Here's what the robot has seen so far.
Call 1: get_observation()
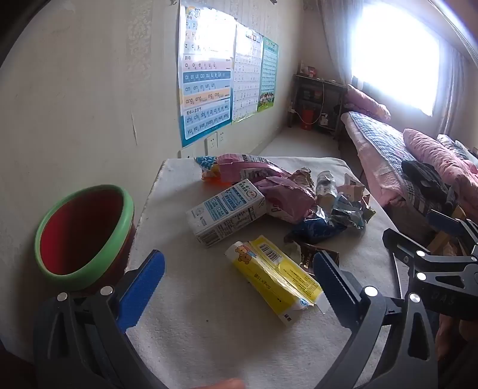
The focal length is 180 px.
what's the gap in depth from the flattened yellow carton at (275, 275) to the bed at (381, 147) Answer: 43.9 centimeters.
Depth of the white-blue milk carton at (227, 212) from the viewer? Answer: 25.1 centimeters.
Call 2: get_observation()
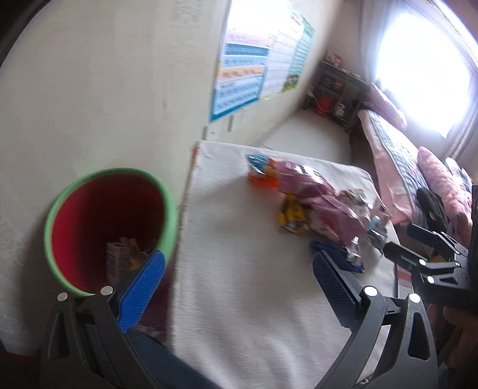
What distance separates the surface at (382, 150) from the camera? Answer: 78.3 centimeters.
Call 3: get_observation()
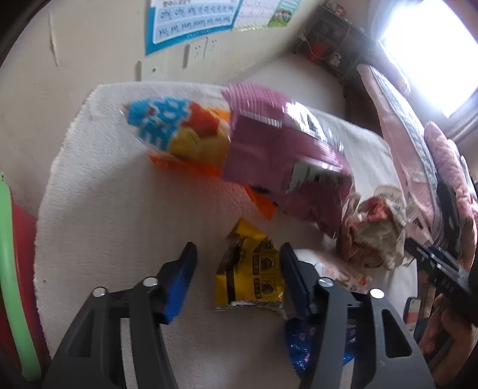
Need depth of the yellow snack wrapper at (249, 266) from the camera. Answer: 10.8 centimeters.
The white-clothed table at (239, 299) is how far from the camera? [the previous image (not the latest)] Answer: 22.3 centimeters.
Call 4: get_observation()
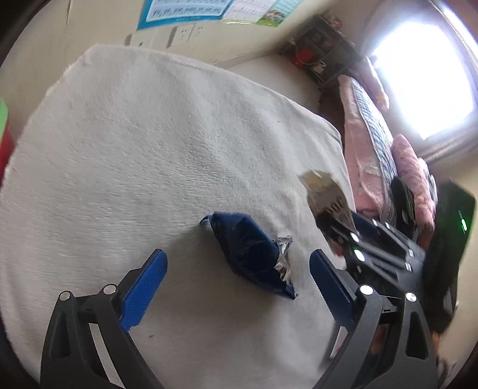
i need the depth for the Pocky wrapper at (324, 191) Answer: 16.7 centimeters.
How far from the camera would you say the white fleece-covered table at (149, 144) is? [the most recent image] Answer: 15.4 centimeters.
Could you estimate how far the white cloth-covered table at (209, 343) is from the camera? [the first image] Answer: 15.8 centimeters.
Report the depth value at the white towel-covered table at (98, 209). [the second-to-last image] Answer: 11.1 centimeters.
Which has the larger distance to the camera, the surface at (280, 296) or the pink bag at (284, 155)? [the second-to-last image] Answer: The surface at (280, 296).
